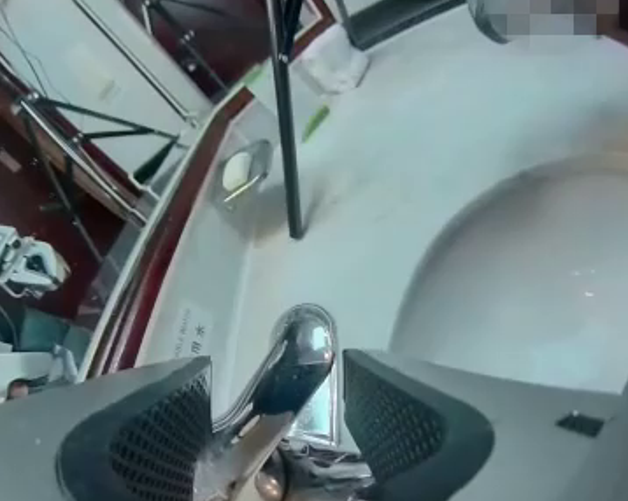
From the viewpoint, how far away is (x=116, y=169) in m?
0.770

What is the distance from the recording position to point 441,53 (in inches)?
15.31

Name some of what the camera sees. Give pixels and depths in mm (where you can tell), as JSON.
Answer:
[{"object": "tripod", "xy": [278, 62], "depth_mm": 210}, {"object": "faucet lever", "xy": [297, 368]}]

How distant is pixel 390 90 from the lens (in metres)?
0.401

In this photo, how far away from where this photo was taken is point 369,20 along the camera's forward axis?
0.490 meters

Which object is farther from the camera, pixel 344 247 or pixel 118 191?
pixel 118 191

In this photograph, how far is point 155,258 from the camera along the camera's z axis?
0.212 meters

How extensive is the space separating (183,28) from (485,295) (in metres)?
0.807

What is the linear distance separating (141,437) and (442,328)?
19.2 cm

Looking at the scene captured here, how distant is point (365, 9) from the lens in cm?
47.6

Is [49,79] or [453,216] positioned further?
[49,79]

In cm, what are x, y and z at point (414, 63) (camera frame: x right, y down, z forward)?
(19.7, -33.7, 41.1)

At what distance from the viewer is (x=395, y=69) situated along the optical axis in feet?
1.424

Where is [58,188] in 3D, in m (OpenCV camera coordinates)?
(-0.610, -0.138, 0.451)

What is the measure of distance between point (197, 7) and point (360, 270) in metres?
0.730

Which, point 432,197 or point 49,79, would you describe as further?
point 49,79

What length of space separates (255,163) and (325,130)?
0.633 feet

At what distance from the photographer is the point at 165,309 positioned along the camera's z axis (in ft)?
0.683
